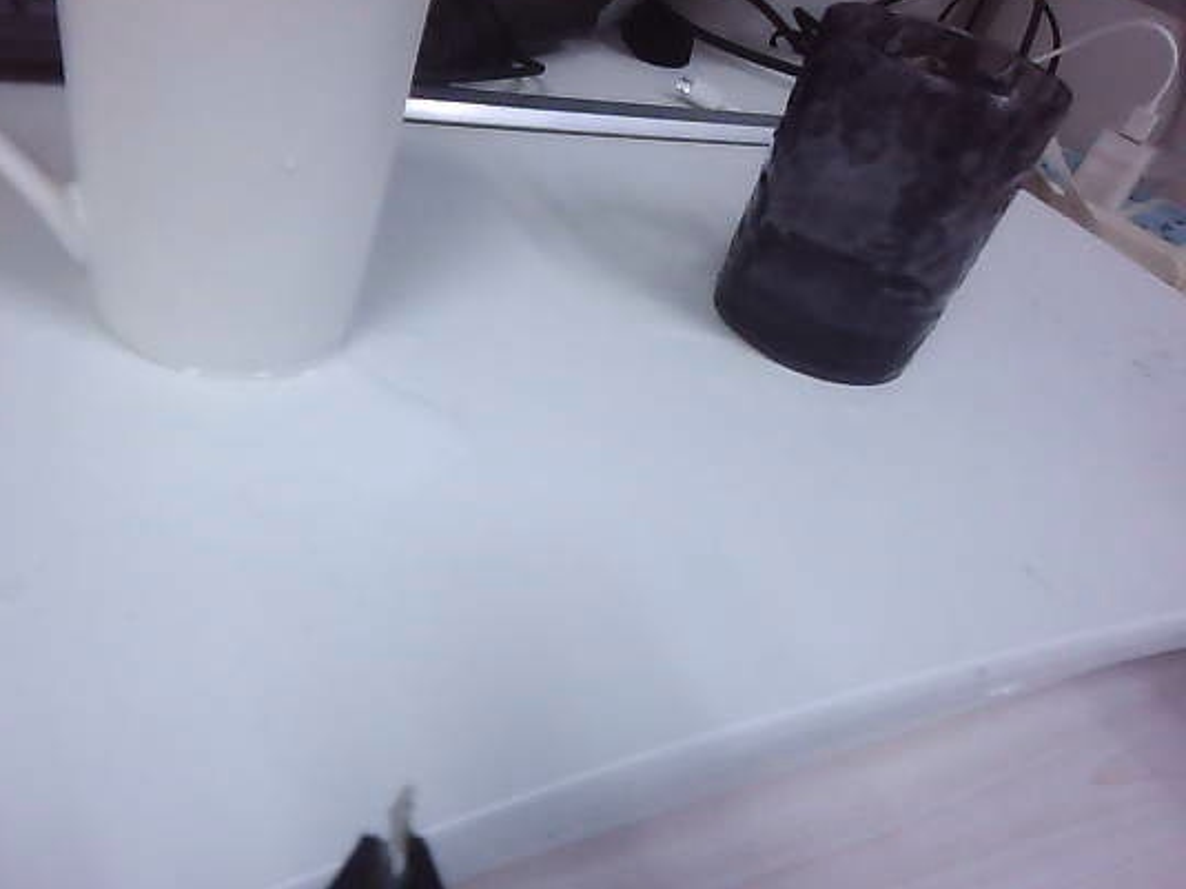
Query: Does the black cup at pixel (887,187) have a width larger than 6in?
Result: No
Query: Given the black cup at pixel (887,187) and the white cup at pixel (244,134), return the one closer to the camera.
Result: The closer one is the white cup.
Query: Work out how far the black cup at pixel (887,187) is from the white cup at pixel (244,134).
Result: 180mm or so.
